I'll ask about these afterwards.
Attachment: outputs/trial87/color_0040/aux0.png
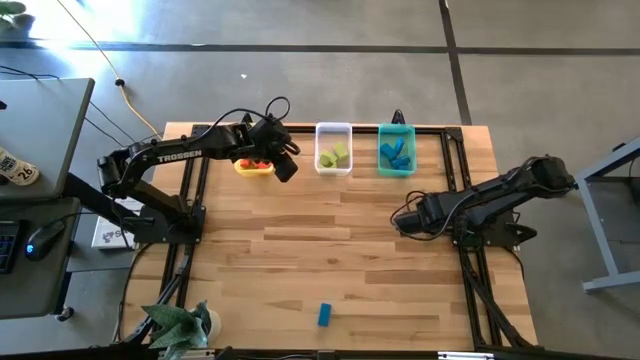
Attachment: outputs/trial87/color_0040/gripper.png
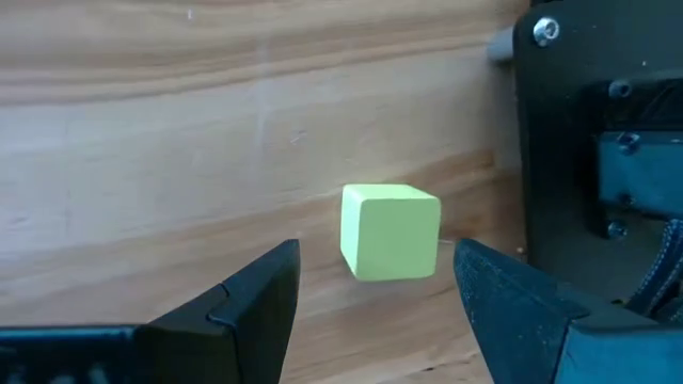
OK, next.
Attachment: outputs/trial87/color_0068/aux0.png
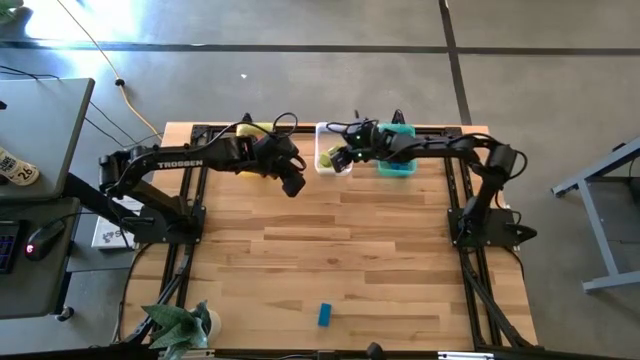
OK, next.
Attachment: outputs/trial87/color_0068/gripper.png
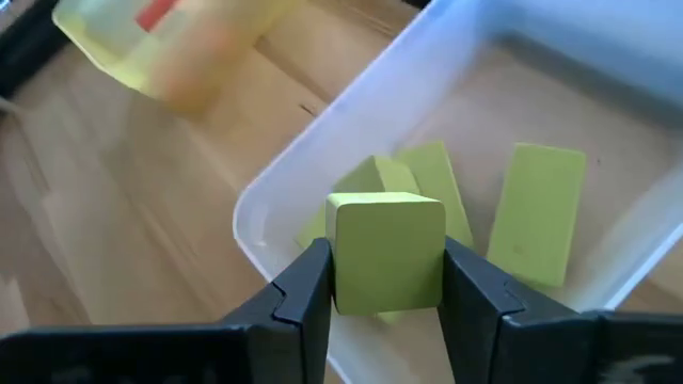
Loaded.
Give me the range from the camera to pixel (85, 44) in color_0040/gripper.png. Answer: Around 0.119 m.
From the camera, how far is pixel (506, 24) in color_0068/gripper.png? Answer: 0.200 m, roughly.
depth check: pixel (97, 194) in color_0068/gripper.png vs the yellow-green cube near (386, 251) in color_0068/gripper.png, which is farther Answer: pixel (97, 194) in color_0068/gripper.png
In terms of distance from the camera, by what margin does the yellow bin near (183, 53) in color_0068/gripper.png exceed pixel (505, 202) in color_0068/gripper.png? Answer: Close to 0.097 m.
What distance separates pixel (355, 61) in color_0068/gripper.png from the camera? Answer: Roughly 0.256 m.
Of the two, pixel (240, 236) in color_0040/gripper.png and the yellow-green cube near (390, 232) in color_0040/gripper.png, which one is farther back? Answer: Pixel (240, 236) in color_0040/gripper.png is the more distant one.
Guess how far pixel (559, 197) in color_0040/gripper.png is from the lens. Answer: Approximately 0.143 m.
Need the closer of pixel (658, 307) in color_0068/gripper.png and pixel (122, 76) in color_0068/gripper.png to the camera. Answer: That's pixel (658, 307) in color_0068/gripper.png.
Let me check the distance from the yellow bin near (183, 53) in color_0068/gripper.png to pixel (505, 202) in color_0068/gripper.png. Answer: Estimated: 0.238 m.
